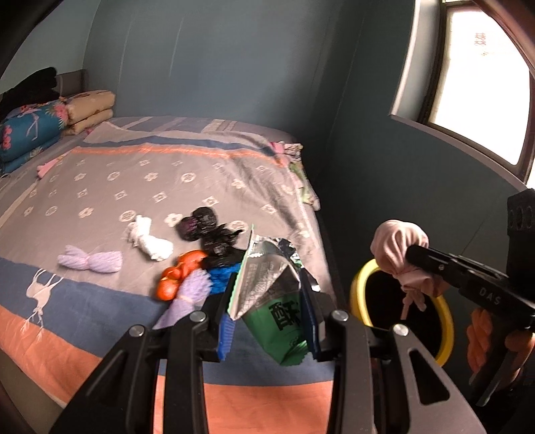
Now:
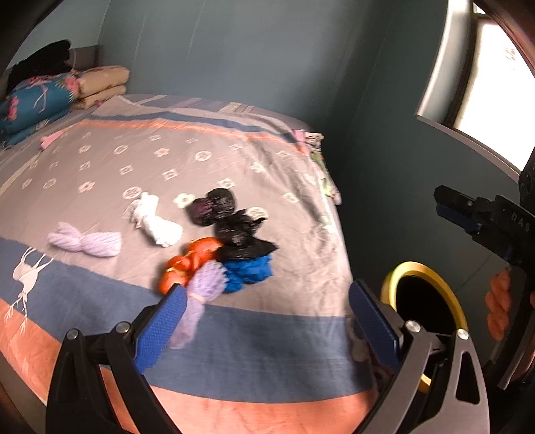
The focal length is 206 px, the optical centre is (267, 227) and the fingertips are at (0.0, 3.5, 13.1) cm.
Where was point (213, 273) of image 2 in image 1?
[199, 279]
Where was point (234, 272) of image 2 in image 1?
[217, 278]
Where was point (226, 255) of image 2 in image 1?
[210, 264]
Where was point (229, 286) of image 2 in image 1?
[213, 289]
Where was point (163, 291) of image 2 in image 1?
[159, 296]
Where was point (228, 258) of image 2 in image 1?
[212, 266]
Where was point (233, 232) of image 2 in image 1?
[215, 244]
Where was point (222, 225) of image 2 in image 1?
[207, 239]
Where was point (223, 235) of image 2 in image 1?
[207, 247]
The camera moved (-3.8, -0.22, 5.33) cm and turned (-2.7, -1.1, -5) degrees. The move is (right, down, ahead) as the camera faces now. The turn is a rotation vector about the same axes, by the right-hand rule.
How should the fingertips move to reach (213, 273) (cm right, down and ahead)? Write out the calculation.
In image 1: (199, 279)
Lens distortion: too large to triangulate
Depth ≈ 26.2 cm
Right of the camera ≈ -7.2 cm
Down from the camera ≈ 6.2 cm
Offset = (right, down, depth) - fingertips = (-7.2, 6.2, 26.2) - (0.0, 3.5, 13.1) = (-7.2, 2.7, 13.1) cm
Between the fingers? no
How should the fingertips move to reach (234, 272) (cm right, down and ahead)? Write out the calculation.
In image 1: (217, 278)
Lens distortion: too large to triangulate
Depth ≈ 29.7 cm
Right of the camera ≈ -4.9 cm
Down from the camera ≈ 6.8 cm
Offset = (right, down, depth) - fingertips = (-4.9, 6.8, 29.7) - (0.0, 3.5, 13.1) = (-4.9, 3.3, 16.6) cm
Between the fingers? no
